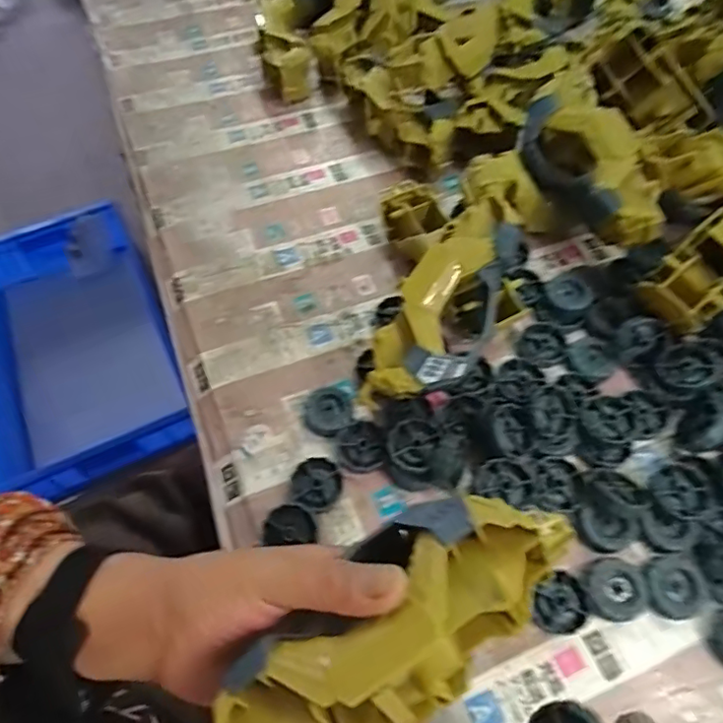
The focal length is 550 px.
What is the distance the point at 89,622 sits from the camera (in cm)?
26.0

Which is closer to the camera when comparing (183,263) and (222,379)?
(222,379)

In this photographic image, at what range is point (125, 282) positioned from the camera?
136.8cm

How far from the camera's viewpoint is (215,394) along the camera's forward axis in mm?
445

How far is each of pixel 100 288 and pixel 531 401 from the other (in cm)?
126.7

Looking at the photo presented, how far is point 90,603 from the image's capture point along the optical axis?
26.4 cm

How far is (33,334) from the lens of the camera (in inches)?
52.78

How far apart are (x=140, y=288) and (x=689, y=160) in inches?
46.93

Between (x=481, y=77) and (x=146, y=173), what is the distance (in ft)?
1.207

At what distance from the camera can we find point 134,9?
0.780 metres

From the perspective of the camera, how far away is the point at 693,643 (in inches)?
13.81

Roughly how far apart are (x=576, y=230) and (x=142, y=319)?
3.519ft

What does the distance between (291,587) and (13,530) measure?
152 mm

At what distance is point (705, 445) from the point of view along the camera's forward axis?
38.5cm

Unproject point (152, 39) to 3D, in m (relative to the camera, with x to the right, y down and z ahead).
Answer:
(-0.271, -0.417, 0.713)

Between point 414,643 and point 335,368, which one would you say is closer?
point 414,643

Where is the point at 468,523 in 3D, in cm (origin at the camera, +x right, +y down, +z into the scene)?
(4.8, 7.3, 24.9)

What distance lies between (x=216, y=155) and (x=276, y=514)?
41.4 cm

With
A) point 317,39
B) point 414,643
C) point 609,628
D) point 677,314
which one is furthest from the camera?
point 317,39

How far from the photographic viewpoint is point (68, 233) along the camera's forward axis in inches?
53.76

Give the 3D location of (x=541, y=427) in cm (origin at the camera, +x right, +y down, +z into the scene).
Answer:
(12.9, 4.8, 39.4)

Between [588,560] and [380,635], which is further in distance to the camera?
[588,560]

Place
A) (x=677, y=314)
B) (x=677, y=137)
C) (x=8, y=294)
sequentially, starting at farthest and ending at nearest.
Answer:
(x=8, y=294) → (x=677, y=137) → (x=677, y=314)
